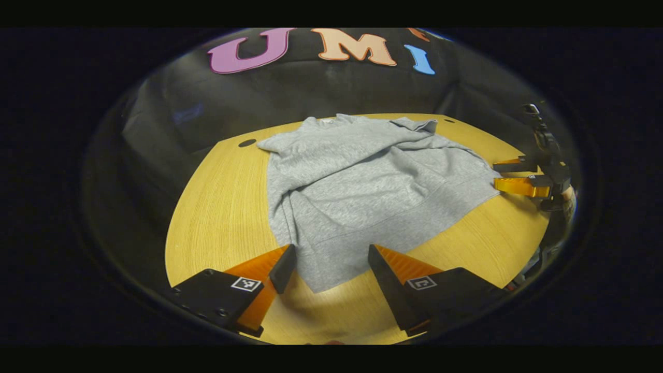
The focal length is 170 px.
i need the depth for the surface at (x=381, y=74)
[centimetres]
~49.4 centimeters

How far does the camera sit from the surface at (x=200, y=157), in centimetres?
~50.0 centimeters

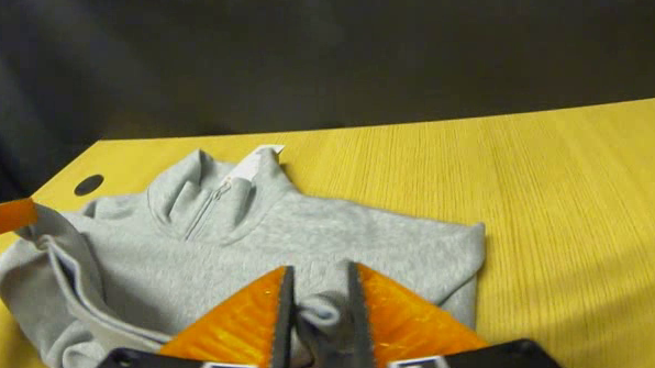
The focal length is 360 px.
i need the depth for the surface at (x=390, y=336)
[centimetres]
~9.2 centimeters

How far does the camera sit from the surface at (x=296, y=194), in centimetres?
~31.3 centimeters

